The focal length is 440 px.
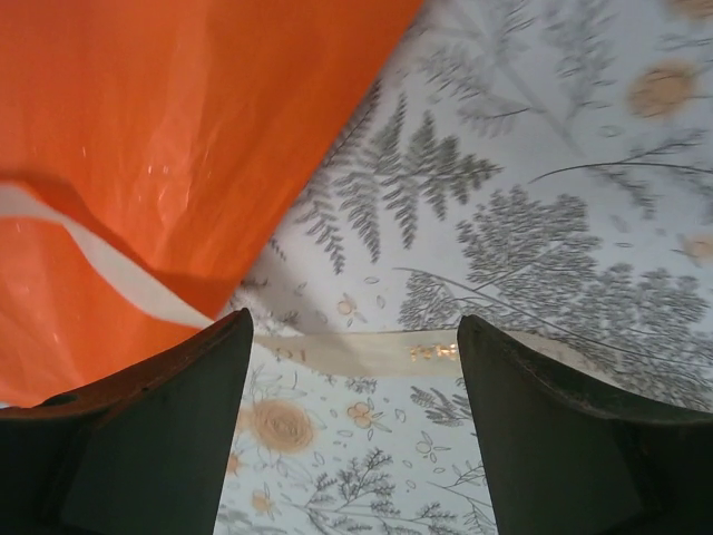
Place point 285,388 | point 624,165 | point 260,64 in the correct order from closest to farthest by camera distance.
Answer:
point 260,64, point 624,165, point 285,388

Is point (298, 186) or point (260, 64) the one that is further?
point (298, 186)

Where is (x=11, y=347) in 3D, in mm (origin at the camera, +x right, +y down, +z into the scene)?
(-192, 45, 240)

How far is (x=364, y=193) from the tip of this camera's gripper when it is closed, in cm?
7.6

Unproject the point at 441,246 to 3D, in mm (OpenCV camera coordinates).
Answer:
(39, -9, 205)

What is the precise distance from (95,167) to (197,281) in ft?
0.212

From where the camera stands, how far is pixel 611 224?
0.185 m

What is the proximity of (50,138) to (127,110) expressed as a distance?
5.0cm

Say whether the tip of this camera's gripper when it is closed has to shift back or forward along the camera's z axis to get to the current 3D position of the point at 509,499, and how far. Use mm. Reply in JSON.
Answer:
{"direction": "back", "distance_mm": 48}

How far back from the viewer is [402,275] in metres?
0.214

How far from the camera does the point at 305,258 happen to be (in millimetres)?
222

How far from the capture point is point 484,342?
0.394 feet

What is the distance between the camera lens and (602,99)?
6.71 inches

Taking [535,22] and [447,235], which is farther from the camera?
[447,235]

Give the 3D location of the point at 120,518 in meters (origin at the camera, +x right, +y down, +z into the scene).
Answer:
(-0.041, 0.043, 0.074)

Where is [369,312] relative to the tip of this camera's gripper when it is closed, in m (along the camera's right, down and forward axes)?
(0.007, 0.005, 0.076)

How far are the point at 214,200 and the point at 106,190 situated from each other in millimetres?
49

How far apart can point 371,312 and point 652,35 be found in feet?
0.533

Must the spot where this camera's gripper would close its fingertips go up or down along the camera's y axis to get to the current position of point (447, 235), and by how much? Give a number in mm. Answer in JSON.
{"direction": "up", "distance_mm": 33}

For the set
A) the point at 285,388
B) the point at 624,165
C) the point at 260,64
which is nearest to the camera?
the point at 260,64

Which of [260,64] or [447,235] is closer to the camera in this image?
[260,64]

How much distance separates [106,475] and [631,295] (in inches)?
8.09

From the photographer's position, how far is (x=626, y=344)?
202mm

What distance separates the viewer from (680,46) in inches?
6.27

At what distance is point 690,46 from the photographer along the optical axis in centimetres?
15.9

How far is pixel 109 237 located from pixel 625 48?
22.4 cm

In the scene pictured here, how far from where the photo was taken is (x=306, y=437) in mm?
263
